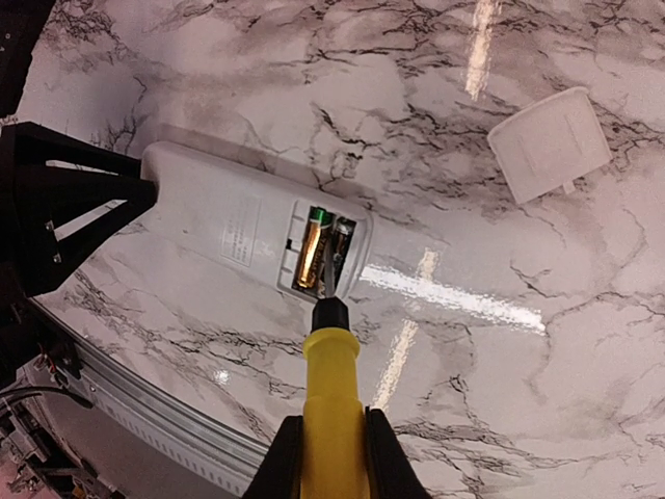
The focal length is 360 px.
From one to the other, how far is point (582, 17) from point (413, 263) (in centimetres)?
13.7

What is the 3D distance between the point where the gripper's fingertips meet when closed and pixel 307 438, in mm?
16

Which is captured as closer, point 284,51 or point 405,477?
point 405,477

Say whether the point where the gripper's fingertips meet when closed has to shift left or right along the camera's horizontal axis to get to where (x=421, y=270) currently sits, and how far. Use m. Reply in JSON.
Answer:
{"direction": "right", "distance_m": 0.043}

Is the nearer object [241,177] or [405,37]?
[405,37]

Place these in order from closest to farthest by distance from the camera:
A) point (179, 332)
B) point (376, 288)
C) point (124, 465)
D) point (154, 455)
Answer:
point (376, 288) < point (179, 332) < point (154, 455) < point (124, 465)

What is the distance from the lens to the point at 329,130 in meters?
0.157

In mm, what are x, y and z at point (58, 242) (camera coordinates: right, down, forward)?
(-137, -2, 150)

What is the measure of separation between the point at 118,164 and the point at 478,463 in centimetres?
28.8

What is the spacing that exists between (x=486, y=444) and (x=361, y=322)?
117mm

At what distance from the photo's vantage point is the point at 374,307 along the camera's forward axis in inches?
7.08

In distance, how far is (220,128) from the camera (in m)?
0.177

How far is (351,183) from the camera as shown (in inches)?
6.38

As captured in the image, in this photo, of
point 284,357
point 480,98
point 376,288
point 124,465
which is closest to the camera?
point 480,98

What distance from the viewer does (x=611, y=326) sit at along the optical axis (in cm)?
13.6

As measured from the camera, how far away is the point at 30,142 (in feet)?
0.438

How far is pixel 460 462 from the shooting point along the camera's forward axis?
197 millimetres

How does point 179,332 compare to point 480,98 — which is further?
point 179,332

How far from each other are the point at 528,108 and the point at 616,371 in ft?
0.478

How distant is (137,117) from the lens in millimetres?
195

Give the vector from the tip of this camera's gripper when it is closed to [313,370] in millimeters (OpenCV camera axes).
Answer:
(-5, -16, 5)

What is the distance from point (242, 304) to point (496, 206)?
15.1 cm

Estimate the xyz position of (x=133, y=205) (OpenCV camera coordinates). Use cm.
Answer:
(-10.2, -2.2, 17.2)

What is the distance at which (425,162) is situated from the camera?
147 mm

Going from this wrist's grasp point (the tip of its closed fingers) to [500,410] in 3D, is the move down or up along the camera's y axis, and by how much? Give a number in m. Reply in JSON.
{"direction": "down", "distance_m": 0.042}

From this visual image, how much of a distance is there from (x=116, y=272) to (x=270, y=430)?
6.84 inches

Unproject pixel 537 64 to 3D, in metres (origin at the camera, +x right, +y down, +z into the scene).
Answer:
(0.087, -0.074, 0.115)
